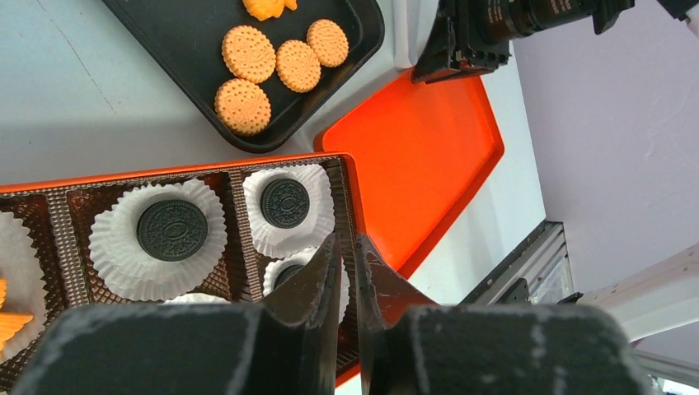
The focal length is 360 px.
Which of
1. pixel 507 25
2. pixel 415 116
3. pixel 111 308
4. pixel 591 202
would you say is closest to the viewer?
pixel 111 308

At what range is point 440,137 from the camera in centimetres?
49.6

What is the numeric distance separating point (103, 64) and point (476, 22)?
1.075ft

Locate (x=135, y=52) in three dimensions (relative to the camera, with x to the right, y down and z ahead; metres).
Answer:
(-0.162, -0.110, 0.263)

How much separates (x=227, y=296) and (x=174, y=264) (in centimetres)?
4.7

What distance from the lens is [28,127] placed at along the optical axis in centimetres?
22.3

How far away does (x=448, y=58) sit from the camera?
37.5 centimetres

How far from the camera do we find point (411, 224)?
1.483ft

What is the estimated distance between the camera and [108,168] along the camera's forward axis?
24.9 centimetres

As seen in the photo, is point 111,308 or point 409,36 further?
point 409,36

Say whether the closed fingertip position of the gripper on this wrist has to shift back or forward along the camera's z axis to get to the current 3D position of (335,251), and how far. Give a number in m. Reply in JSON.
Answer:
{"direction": "back", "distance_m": 0.028}

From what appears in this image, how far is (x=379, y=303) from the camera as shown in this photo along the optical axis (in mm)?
77

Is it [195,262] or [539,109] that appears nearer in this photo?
[195,262]

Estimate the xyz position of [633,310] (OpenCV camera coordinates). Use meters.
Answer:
(0.305, 0.121, 0.379)

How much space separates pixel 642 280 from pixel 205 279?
441 mm

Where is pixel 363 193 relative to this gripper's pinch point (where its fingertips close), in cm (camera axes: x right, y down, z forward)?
(1.5, -2.3, 25.1)

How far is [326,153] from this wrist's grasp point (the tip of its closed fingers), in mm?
161

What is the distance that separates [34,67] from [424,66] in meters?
0.35

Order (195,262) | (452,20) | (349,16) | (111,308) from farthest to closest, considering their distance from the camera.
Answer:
(349,16)
(452,20)
(195,262)
(111,308)

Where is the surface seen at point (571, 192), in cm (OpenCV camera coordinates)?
(45.4, -1.3, 72.6)

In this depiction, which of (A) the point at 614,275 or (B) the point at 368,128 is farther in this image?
(A) the point at 614,275

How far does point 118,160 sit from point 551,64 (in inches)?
28.45

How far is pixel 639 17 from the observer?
55.8 centimetres

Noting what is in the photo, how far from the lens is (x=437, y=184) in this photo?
0.49 metres

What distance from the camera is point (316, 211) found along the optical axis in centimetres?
34.7

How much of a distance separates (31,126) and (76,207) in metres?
0.06

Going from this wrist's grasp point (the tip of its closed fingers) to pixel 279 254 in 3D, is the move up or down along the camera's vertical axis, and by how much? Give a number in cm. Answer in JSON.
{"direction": "down", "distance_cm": 3.2}
